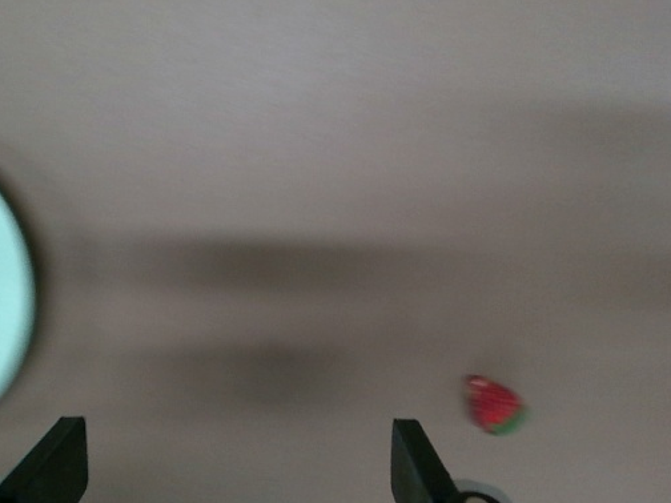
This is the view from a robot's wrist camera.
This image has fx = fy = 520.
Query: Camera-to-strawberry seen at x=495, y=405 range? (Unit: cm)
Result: around 31 centimetres
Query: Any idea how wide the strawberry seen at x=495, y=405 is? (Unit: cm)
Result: around 4 centimetres
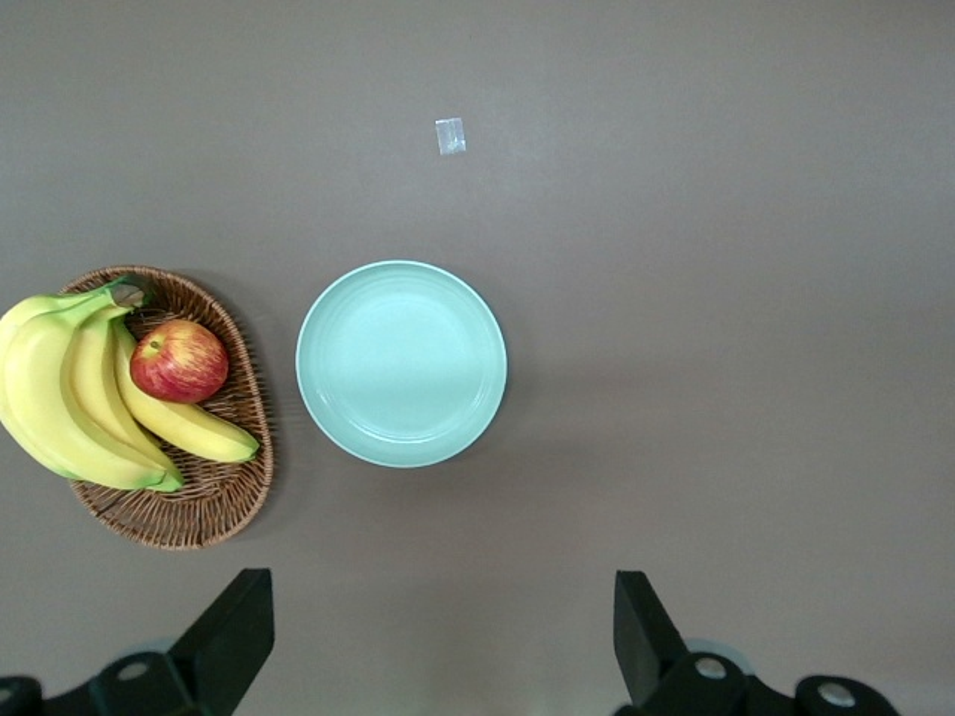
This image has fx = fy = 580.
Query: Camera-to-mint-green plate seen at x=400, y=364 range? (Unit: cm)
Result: around 56 centimetres
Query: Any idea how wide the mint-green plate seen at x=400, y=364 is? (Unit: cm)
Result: around 20 centimetres
